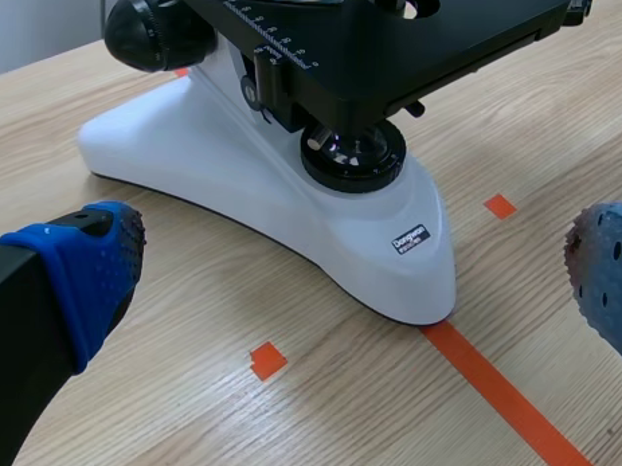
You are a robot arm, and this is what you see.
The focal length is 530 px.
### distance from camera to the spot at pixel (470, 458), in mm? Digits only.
291

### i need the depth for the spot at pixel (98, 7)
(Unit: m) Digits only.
1.427

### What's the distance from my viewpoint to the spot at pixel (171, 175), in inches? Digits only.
14.6

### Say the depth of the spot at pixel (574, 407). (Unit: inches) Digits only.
12.2

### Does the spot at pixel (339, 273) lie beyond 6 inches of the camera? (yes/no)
yes

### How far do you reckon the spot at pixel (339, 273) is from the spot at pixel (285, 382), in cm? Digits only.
7.3

